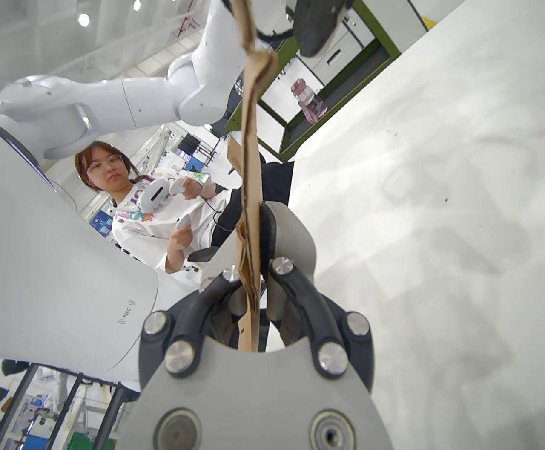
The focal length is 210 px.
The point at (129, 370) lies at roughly 32 cm from the camera.
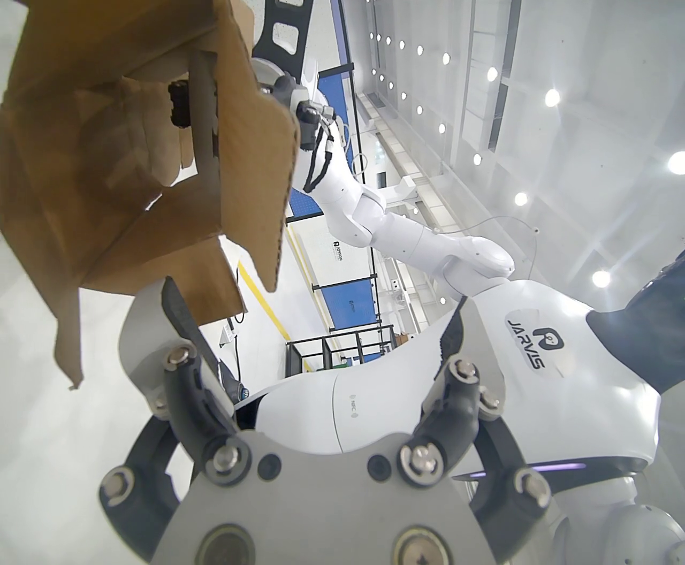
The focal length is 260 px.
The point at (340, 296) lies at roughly 415 cm from the camera.
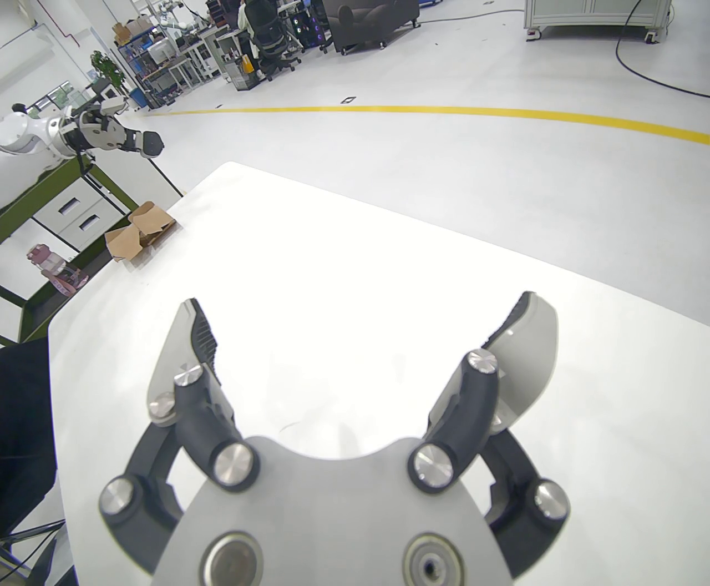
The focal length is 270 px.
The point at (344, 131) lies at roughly 186 cm from the camera.
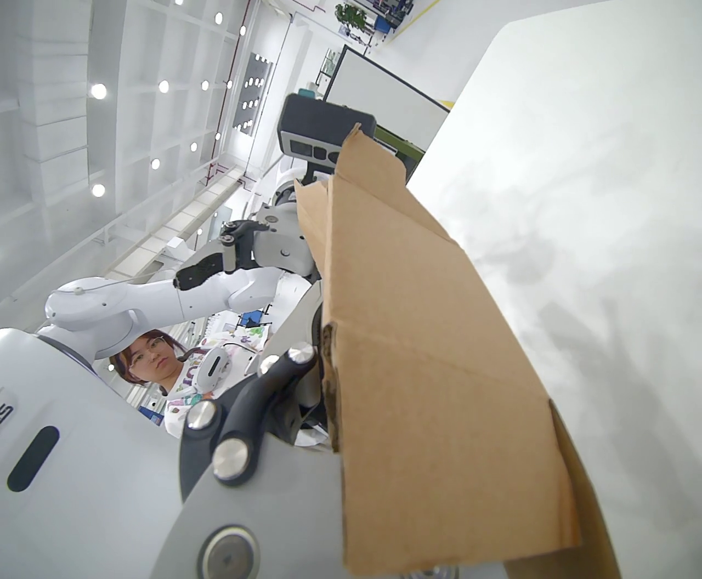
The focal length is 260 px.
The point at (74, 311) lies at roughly 39 cm from the camera.
